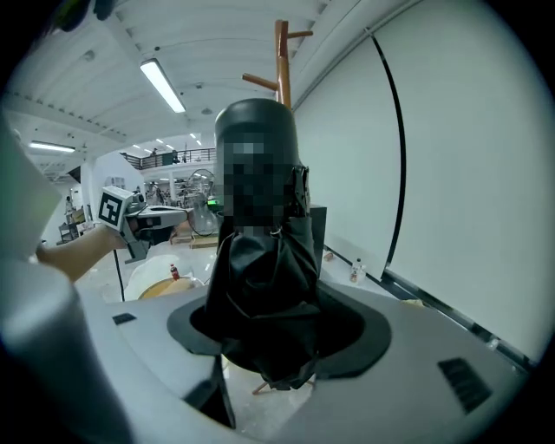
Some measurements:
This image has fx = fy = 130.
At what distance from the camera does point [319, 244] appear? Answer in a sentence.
From where the picture was taken, point [319, 244] is about 93.3 cm away.

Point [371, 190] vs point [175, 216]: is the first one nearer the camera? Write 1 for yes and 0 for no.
0

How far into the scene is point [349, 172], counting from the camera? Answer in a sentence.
Point [349, 172] has a depth from the camera of 106.6 cm.

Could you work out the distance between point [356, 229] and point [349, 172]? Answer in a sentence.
Measured in 3D, the distance from point [356, 229] to point [349, 172] is 52.1 cm.

